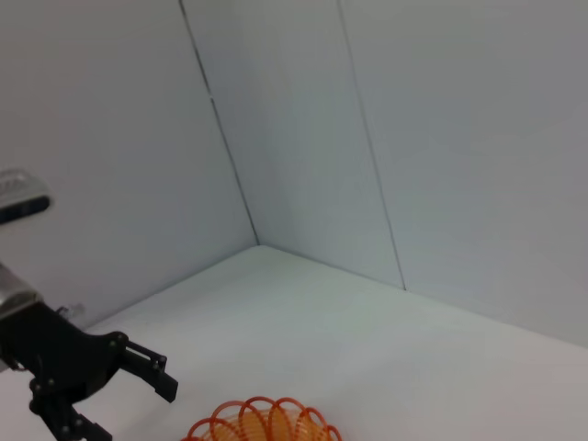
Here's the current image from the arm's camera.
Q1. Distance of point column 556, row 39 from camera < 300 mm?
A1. no

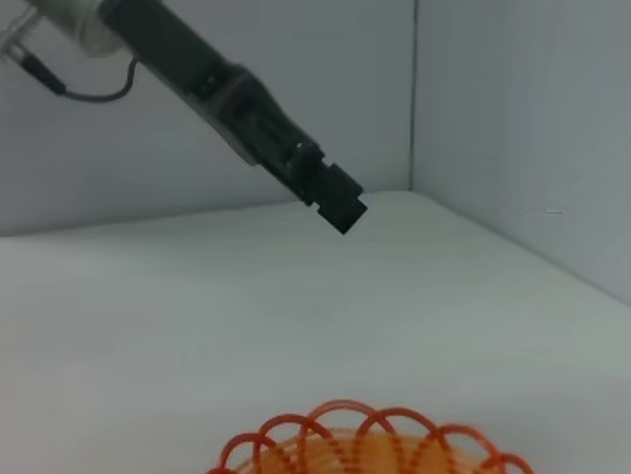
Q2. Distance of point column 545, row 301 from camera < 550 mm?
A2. no

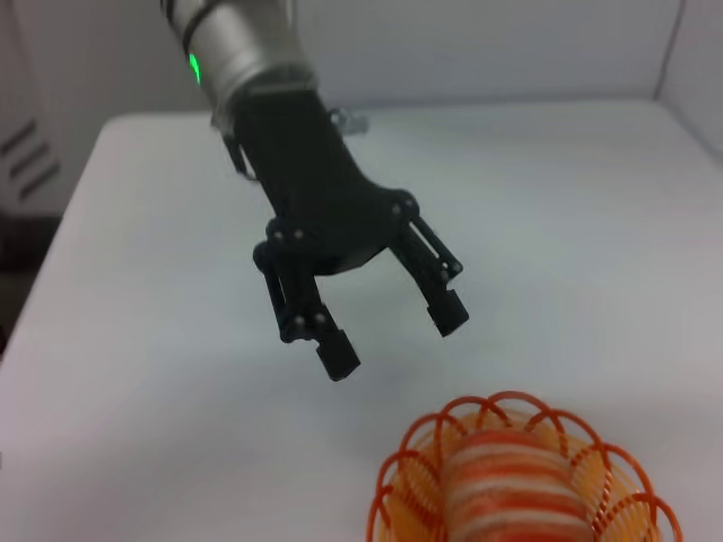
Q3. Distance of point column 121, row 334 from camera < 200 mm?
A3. no

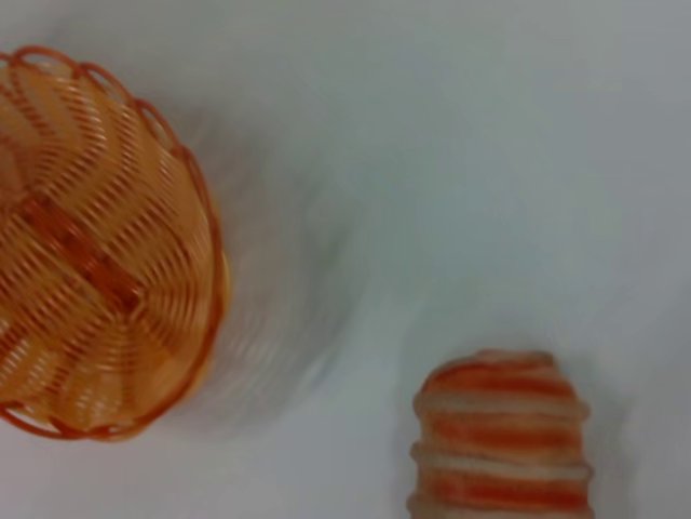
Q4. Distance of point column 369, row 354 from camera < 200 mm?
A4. no

